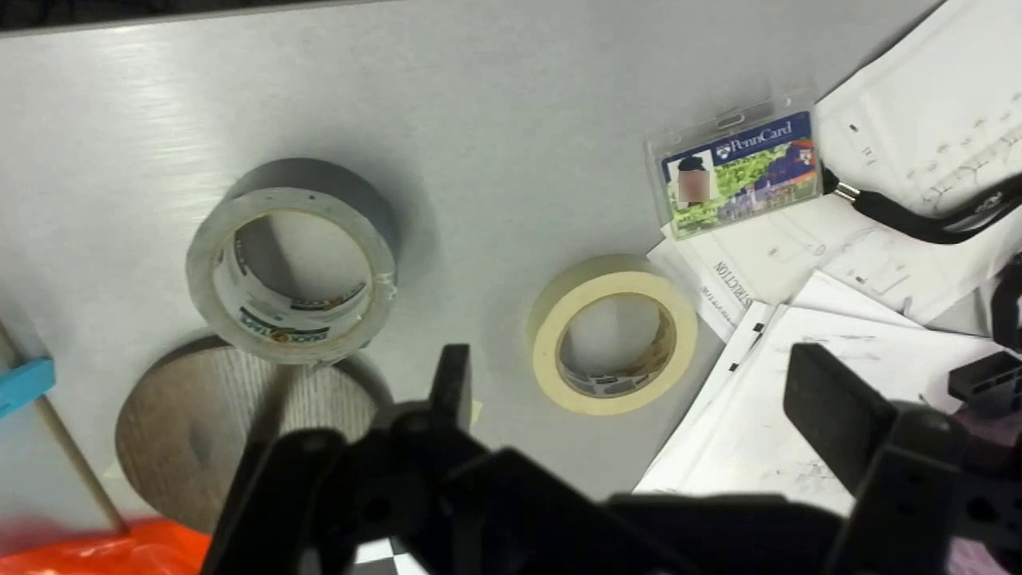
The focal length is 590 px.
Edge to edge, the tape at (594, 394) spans 108 millimetres.
